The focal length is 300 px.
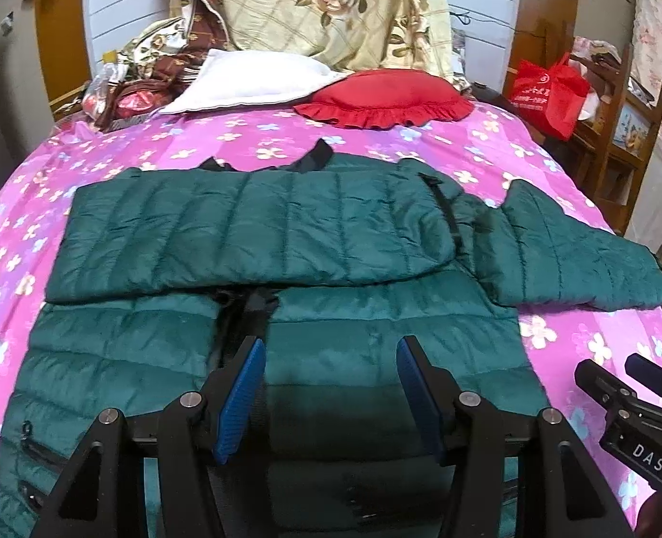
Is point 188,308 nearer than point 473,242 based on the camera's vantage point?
Yes

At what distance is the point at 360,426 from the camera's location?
153 mm

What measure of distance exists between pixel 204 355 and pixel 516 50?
1.397 metres

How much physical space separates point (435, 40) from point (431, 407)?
93.5cm

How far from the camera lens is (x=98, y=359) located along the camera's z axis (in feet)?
0.534

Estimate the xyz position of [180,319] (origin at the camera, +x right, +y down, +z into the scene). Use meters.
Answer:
(-0.113, 0.038, 0.198)

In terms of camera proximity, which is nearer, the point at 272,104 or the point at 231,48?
the point at 272,104

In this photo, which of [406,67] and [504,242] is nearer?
[504,242]

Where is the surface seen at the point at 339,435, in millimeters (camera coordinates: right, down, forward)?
(5, 94, 149)

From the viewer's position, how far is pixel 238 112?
0.562 m

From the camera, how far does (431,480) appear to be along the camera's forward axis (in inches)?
5.02

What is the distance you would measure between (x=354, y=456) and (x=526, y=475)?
10.7cm

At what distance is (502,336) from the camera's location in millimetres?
192

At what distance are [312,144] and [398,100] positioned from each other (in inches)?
8.80

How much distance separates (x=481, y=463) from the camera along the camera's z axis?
1.96 inches

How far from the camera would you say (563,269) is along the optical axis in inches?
8.18

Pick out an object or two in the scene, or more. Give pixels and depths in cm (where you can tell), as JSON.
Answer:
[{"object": "white pillow", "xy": [245, 83], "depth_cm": 55.1}, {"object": "floral quilt", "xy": [331, 1]}, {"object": "pink flowered bedspread", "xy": [20, 214]}, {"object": "red frilled cushion", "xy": [379, 98], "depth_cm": 50.3}, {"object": "dark green quilted jacket", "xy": [256, 232], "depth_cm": 22.4}]

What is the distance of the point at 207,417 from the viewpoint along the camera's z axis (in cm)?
7.0
